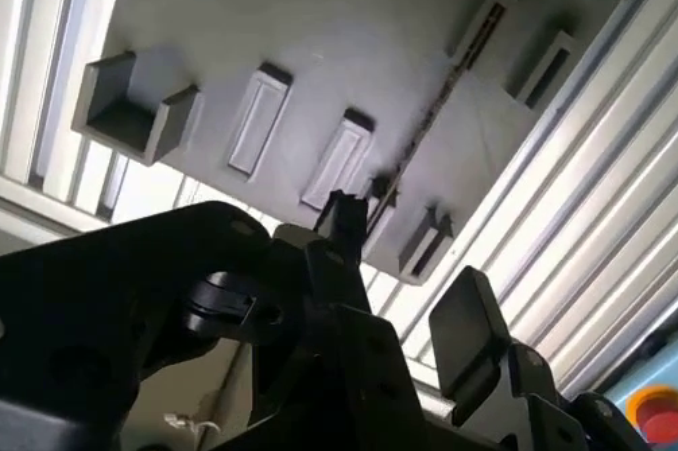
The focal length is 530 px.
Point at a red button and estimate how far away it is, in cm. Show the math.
Pixel: (662, 422)
Edges: (647, 400), (677, 440)
Size in pixels = √((677 - 647)² + (440 - 400)²) = 50 px
True size ≈ 3.0 cm
Depth = focal length × true size / size in pixels = 530 × 3.0 / 50 = 31.8 cm
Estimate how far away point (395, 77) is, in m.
0.27
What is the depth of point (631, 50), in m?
0.26
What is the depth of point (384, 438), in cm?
7.1
